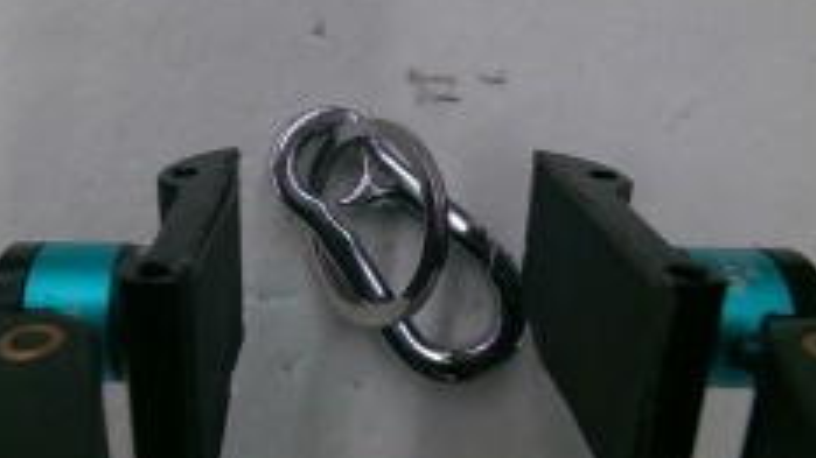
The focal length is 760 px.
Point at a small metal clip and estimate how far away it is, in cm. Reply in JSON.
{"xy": [400, 176], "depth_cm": 11.9}
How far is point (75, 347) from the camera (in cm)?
6.6
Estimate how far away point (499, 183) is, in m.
0.12
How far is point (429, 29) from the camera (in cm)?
12.5
